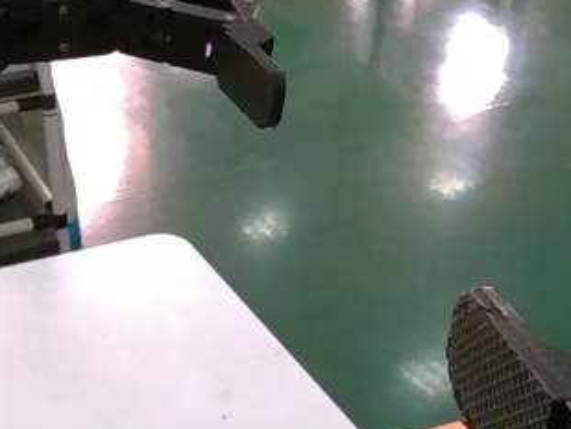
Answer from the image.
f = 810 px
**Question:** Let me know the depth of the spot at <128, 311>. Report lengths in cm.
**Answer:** About 94.6 cm

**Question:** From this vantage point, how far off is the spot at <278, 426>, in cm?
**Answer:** About 80.1 cm

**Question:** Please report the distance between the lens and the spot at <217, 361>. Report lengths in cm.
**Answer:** About 87.8 cm

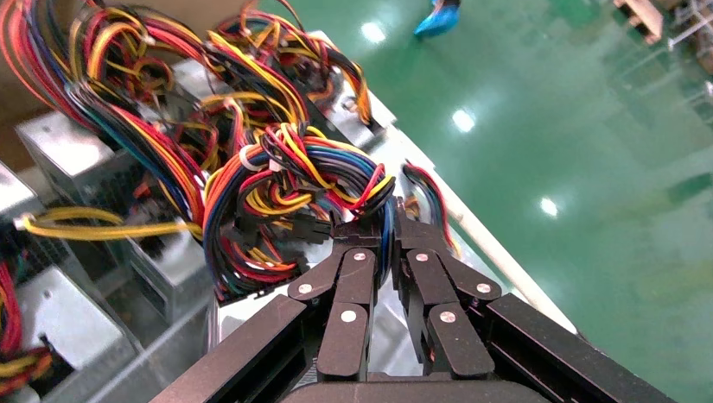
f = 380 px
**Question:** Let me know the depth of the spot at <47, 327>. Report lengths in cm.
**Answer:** About 21.9 cm

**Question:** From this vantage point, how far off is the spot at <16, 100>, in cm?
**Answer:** About 31.8 cm

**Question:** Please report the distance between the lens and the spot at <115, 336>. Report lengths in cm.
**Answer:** About 23.2 cm

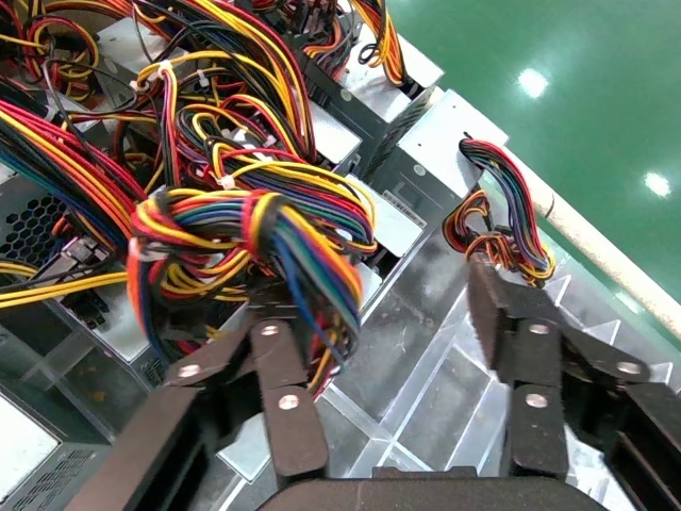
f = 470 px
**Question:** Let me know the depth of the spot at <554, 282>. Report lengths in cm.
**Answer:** About 46.4 cm

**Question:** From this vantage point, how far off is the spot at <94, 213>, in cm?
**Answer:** About 18.4 cm

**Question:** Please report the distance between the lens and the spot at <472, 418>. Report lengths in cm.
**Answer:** About 41.9 cm

